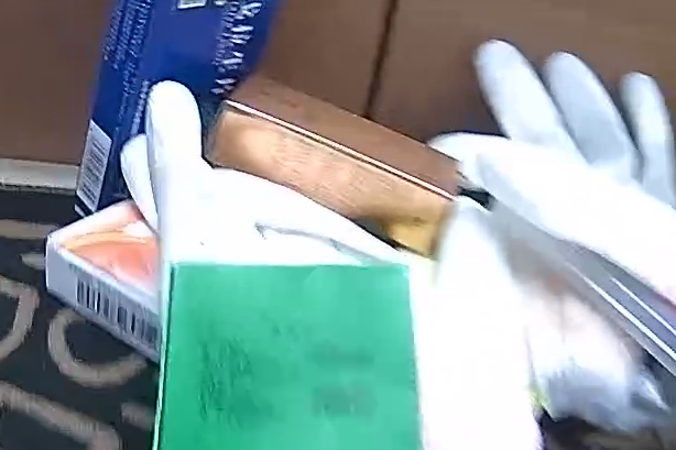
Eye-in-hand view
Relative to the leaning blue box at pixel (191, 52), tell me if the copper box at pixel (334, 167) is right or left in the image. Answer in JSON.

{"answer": "right"}

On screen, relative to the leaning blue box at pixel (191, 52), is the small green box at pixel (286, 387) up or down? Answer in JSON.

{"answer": "down"}

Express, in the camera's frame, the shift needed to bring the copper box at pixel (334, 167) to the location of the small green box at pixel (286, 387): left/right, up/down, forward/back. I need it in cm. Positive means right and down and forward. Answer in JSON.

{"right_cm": -2.1, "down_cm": 5.9, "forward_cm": -7.6}

